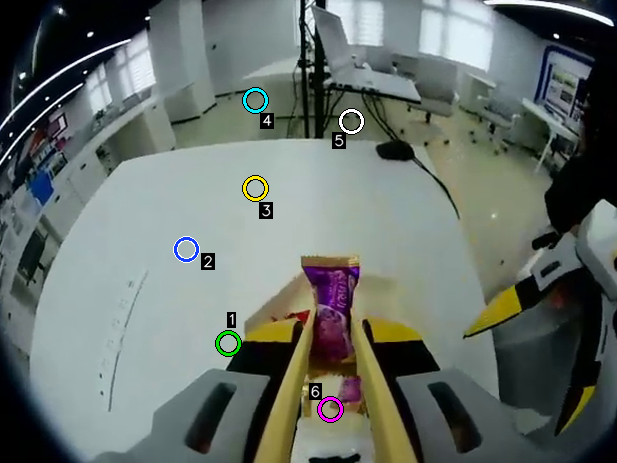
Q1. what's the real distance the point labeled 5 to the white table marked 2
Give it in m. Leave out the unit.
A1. 2.553

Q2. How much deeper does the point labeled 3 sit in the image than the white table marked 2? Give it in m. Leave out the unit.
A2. 0.095

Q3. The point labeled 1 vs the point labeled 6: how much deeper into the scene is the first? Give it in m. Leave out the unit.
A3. 0.066

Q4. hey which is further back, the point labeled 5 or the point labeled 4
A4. point labeled 4

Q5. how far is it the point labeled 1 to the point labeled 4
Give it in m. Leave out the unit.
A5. 4.102

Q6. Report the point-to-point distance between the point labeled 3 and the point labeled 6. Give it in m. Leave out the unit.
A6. 0.414

